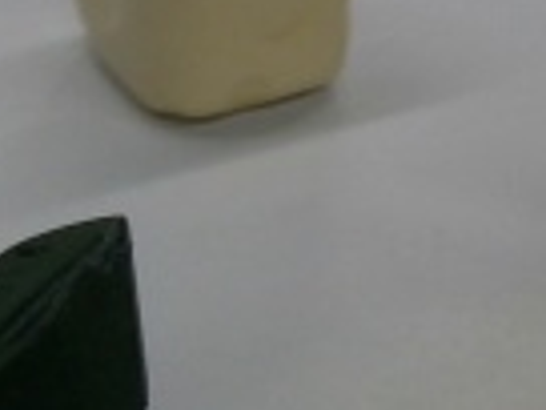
the camera and point (170, 182) more than 50 cm apart? Answer in JSON.
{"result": false}
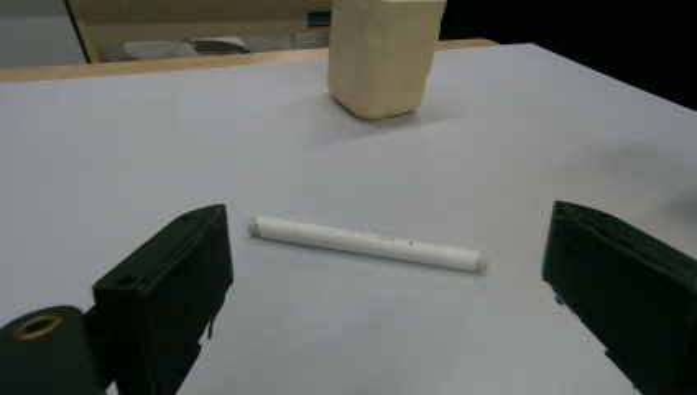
the camera and the cup located at (382, 53) more than 13 cm apart? Answer in JSON.
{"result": true}
